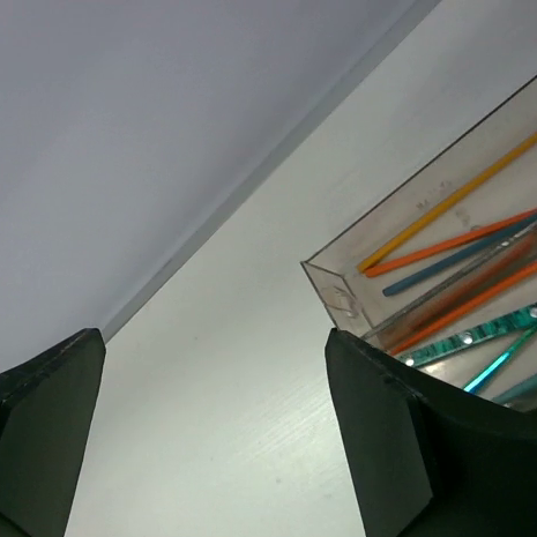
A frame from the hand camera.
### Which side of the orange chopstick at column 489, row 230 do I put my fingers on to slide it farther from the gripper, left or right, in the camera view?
left

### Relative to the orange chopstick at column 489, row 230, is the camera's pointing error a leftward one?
yes

